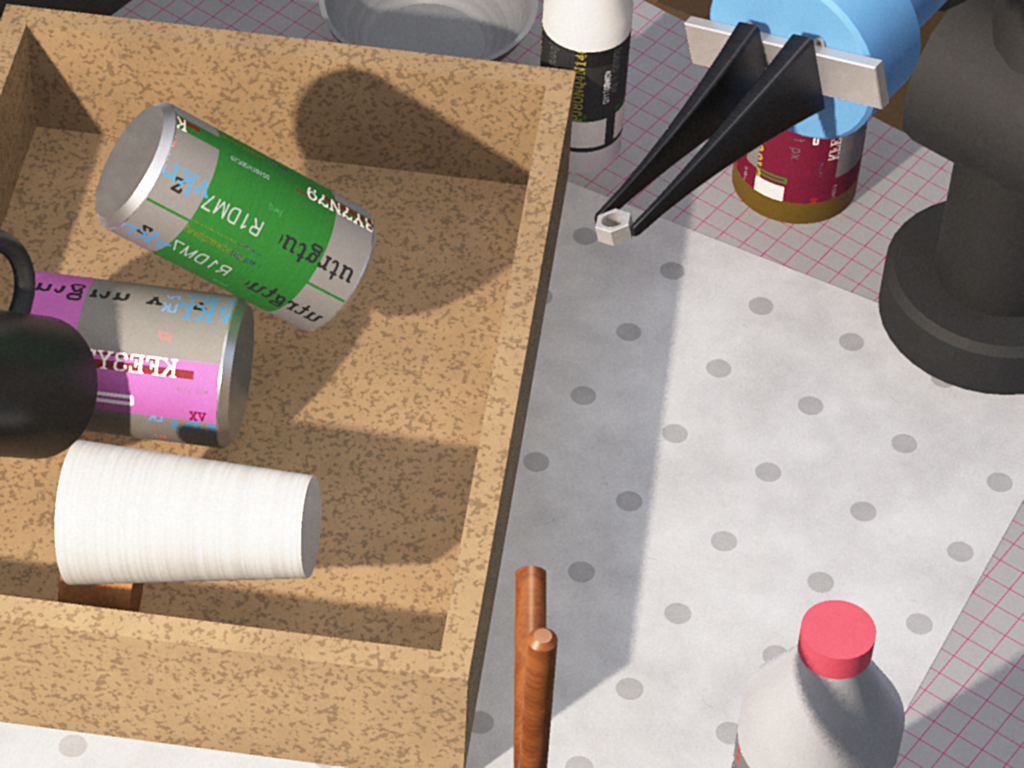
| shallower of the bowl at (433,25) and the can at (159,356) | The can |
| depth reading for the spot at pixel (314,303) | 1.48m |
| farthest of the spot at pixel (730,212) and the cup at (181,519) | The spot at pixel (730,212) |
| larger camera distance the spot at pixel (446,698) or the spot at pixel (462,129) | The spot at pixel (462,129) |
